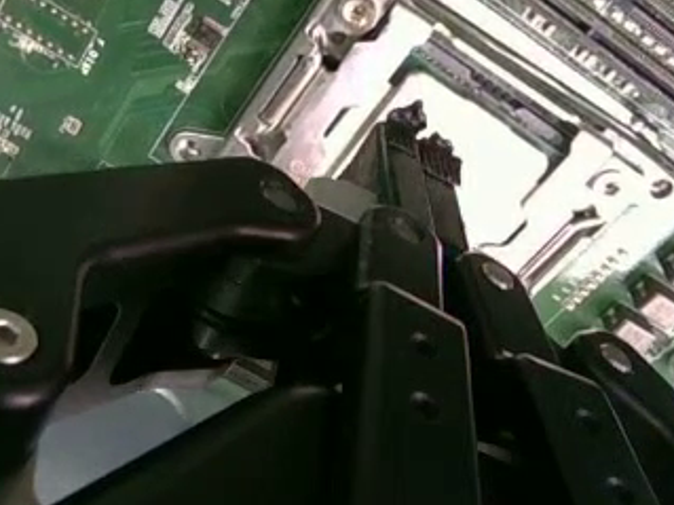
Find out if pixel (43,288) is farther than 190 millimetres from the camera
Write 1 for yes and 0 for no.
0
Which one is closer up, pixel (649,296) or pixel (129,271)?
pixel (129,271)
Which of pixel (91,58) and pixel (457,248) is at the greater distance from the camera?
pixel (91,58)
What's the depth to pixel (573,256)?
198 millimetres
Report the depth value at pixel (421,49).
175 millimetres
